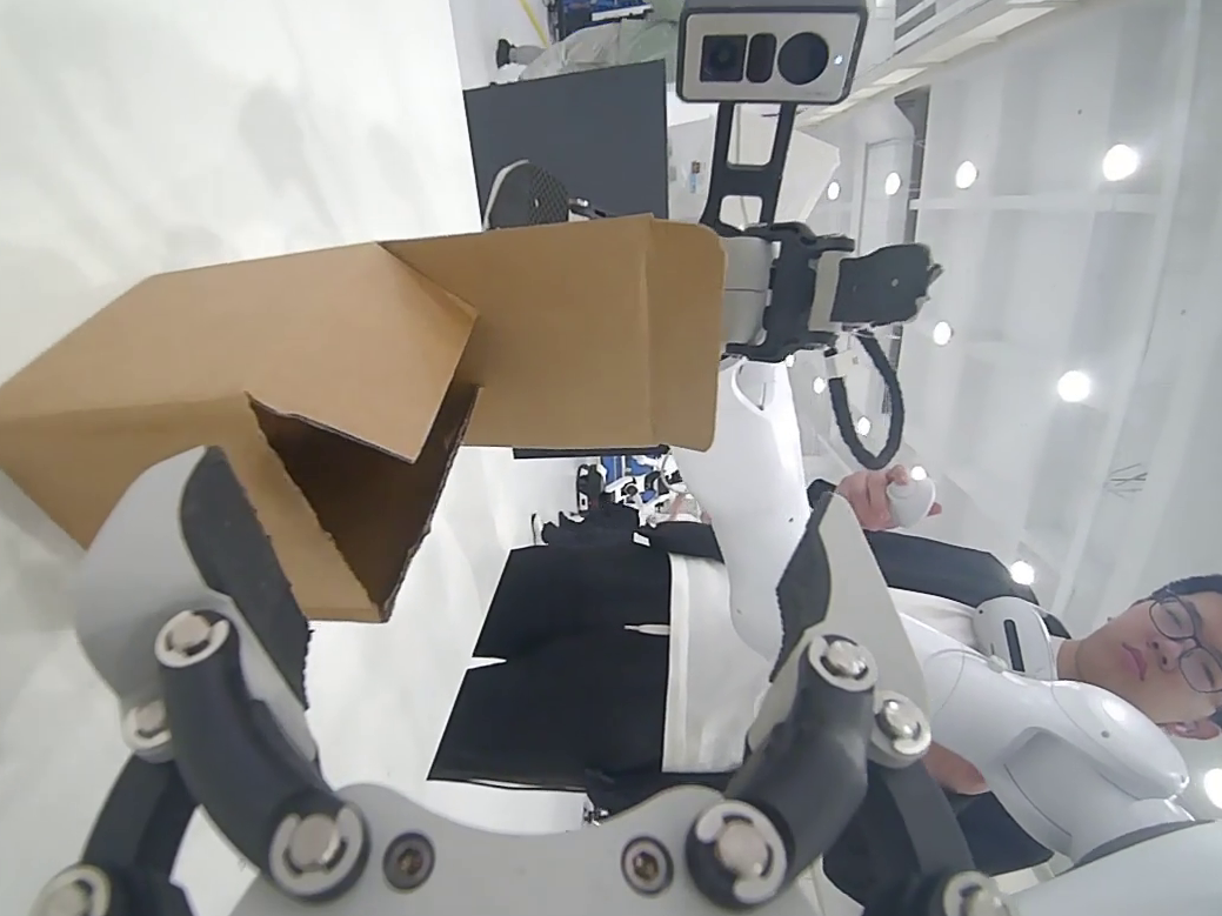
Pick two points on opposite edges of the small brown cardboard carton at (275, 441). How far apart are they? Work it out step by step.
True span ≈ 18.9 cm
Edge pixels: (1, 470), (714, 397)
Apparent span = √((714 − 1)² + (470 − 397)²) = 717 px
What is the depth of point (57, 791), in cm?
14.1
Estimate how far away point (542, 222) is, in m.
0.18
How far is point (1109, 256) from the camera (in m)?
4.05
